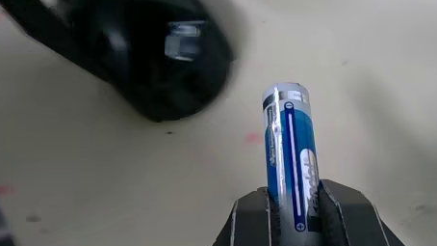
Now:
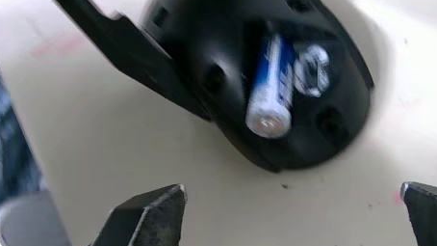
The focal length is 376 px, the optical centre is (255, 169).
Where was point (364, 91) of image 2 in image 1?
[222, 58]
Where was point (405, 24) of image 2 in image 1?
[263, 10]
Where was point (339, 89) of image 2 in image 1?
[202, 55]
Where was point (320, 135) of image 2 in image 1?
[189, 91]
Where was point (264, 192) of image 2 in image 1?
[151, 138]
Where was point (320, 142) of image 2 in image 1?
[189, 96]
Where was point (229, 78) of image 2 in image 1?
[119, 45]
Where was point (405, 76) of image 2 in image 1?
[260, 50]
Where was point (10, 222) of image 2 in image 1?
out of view
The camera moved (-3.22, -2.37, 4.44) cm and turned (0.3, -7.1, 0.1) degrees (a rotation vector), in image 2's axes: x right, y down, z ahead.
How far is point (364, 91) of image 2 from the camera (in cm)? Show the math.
Match in image 1: (222, 58)
Lens distortion: small
With the camera's turn undone = (222, 58) rotated by (-0.3, 7.1, -0.1) degrees = (269, 61)
Disparity in x = 269 - 364 = -95 px
Pixels from centre = 269 - 255 = 14 px
Depth = (focal length * move right - pixels from centre * move ahead) / disparity = (376 * (-3.22) - 14 * 4.44) / (-95) = (-1210.72 - 62.16) / (-95) = -1272.88 / (-95) = 13.4 cm
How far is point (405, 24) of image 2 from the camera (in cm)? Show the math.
Match in image 1: (263, 10)
Lens distortion: small
With the camera's turn undone = (263, 10) rotated by (-0.3, 7.1, -0.1) degrees = (310, 11)
Disparity in x = 310 - 405 = -95 px
Pixels from centre = 310 - 255 = 55 px
Depth = (focal length * move right - pixels from centre * move ahead) / disparity = (376 * (-3.22) - 55 * 4.44) / (-95) = (-1210.72 - 244.2) / (-95) = -1454.92 / (-95) = 15.3 cm
